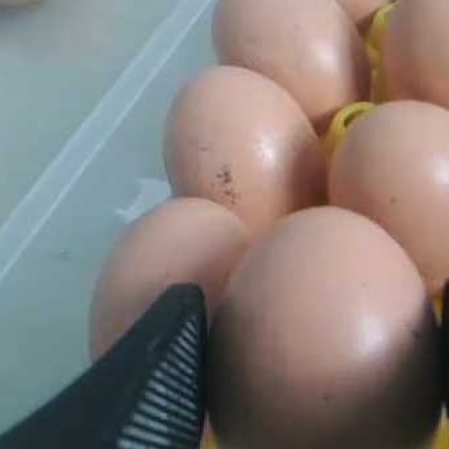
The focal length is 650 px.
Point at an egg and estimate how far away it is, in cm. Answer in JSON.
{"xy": [323, 376], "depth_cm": 9.7}
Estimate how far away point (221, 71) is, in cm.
17.7
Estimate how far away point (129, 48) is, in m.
0.307
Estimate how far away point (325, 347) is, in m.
0.098
